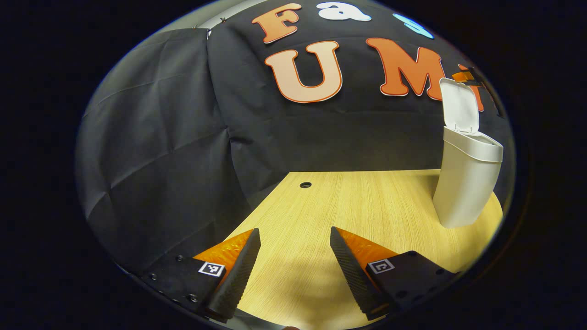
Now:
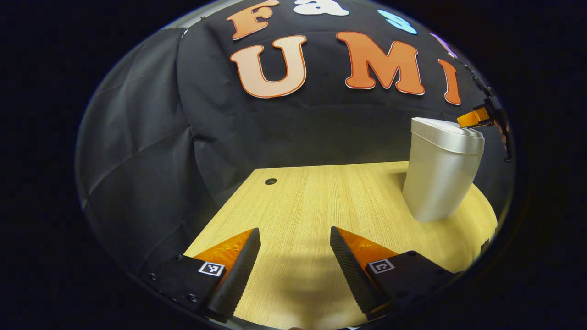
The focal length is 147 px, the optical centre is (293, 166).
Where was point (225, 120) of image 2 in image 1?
[262, 123]
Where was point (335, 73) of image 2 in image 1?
[369, 80]
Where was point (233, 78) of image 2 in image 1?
[268, 81]
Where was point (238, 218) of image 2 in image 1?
[273, 219]
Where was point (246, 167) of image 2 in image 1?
[282, 170]
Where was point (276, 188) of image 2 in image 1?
[311, 191]
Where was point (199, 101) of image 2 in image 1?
[236, 104]
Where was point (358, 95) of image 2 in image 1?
[393, 102]
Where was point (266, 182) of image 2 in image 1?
[301, 185]
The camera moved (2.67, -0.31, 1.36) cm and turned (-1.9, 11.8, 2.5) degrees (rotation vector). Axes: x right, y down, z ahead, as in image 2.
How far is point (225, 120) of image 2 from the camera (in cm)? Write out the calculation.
In image 1: (262, 123)
Lens distortion: too large to triangulate
Depth ≈ 62.4 cm
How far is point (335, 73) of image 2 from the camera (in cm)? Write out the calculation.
In image 1: (369, 80)
Lens distortion: too large to triangulate
Depth ≈ 44.1 cm
